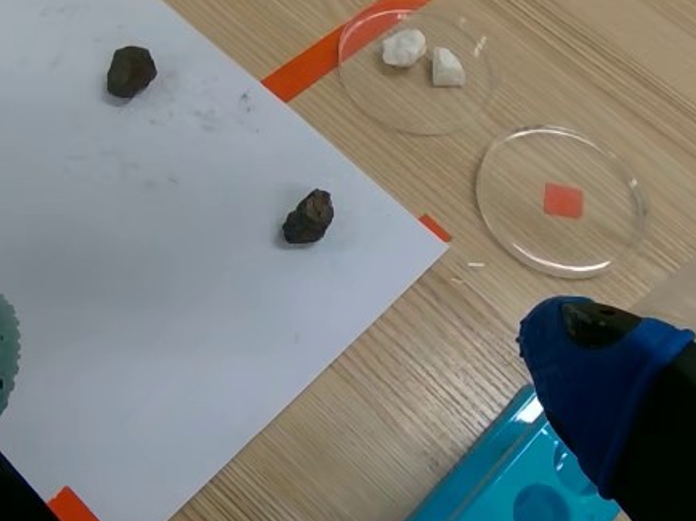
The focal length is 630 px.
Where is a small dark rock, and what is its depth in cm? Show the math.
Location: (308, 222)
Edges: (289, 242), (331, 200)
Size in pixels = sqrt((331 - 289)^2 + (242 - 200)^2) = 59 px
Real size ≈ 2.8 cm
Depth = focal length * real size / size in pixels = 630 * 2.8 / 59 = 29.9 cm
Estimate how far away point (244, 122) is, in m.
0.335
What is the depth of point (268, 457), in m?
0.269
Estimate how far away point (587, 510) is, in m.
0.263
